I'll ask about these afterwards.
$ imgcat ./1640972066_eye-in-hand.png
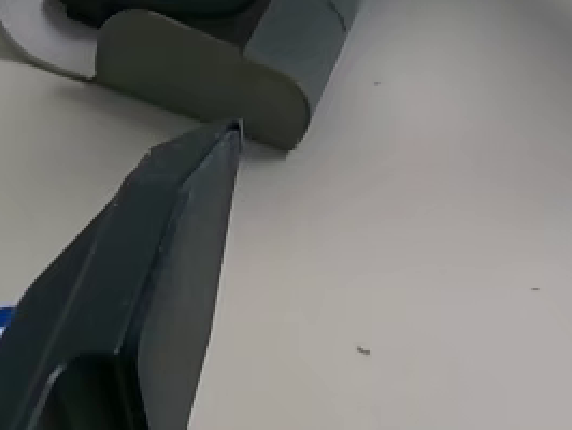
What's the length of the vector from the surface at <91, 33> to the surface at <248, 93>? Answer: 0.054 m
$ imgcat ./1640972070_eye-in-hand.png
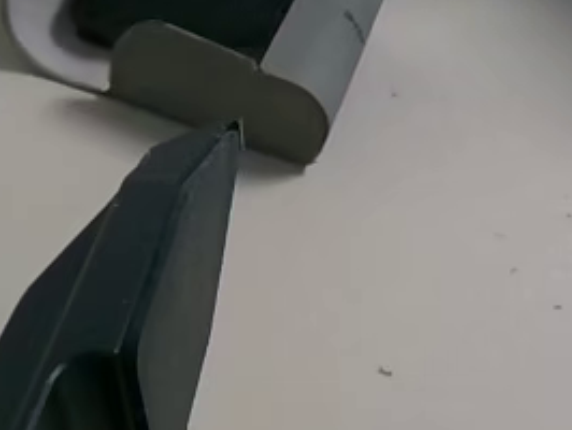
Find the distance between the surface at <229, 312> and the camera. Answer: 0.200 m
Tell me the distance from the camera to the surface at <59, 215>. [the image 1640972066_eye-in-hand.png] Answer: 0.210 m
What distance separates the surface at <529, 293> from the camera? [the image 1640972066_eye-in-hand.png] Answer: 0.222 m
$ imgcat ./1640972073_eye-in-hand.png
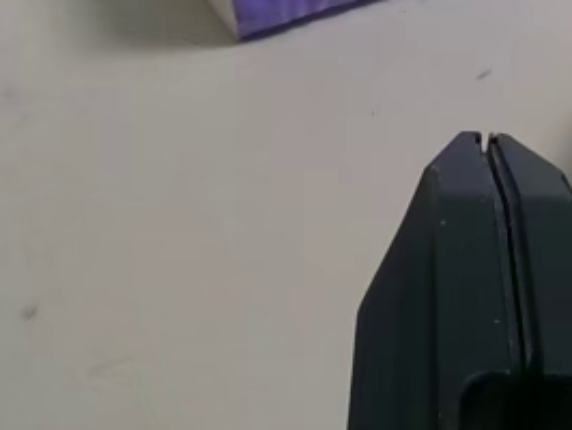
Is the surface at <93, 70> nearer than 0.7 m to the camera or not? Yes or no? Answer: yes
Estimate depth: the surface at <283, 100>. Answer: 0.268 m
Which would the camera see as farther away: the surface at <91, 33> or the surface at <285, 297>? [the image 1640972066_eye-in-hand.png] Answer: the surface at <91, 33>
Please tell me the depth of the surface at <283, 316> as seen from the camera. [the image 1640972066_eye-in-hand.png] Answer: 0.205 m
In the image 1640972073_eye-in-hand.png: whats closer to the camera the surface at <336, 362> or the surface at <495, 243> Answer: the surface at <495, 243>
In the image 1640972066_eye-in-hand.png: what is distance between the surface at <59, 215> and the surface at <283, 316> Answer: 0.058 m
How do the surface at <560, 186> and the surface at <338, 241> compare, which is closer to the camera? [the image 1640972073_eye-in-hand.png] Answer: the surface at <560, 186>
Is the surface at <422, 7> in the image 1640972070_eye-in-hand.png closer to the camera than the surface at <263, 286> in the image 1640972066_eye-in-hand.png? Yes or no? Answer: no
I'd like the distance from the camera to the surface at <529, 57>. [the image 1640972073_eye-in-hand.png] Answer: 0.275 m
